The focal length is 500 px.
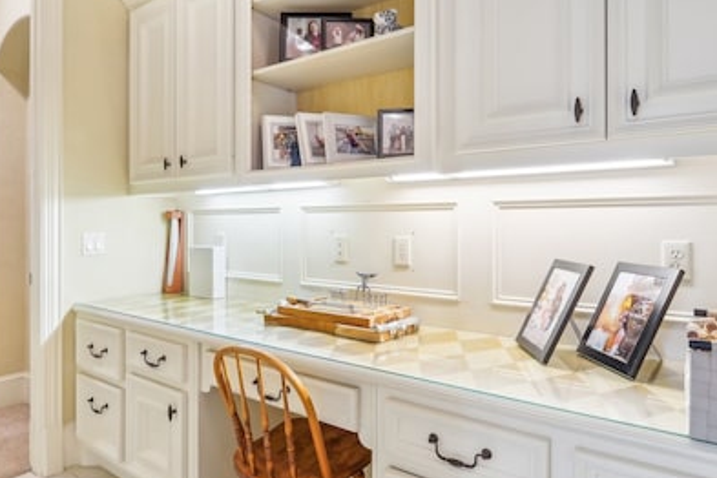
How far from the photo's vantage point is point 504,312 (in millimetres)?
1717

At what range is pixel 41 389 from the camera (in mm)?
2299

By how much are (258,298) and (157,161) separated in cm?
82

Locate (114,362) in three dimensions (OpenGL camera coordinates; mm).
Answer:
(-1066, -532, -2119)

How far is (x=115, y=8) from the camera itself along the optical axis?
2.47 m

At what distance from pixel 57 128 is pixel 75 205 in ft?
1.21

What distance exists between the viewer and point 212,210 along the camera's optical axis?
2545 millimetres

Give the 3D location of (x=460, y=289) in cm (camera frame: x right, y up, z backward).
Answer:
(35, -17, -180)

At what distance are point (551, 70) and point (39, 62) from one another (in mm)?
2215

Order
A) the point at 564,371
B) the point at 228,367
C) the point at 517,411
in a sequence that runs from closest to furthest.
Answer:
the point at 517,411, the point at 564,371, the point at 228,367

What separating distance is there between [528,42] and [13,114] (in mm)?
3292

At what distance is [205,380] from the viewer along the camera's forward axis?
69.6 inches

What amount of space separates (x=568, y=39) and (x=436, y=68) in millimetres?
356

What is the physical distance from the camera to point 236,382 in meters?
1.71

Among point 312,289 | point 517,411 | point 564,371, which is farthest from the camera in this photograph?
point 312,289

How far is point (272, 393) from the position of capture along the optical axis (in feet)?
5.08

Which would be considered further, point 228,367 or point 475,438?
point 228,367

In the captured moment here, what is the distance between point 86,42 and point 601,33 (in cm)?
228

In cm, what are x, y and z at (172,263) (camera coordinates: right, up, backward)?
(-100, -13, -260)

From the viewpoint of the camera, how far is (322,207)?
2.14 m

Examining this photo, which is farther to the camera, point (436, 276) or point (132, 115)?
point (132, 115)

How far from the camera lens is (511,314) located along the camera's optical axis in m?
1.70

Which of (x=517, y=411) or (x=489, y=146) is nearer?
(x=517, y=411)
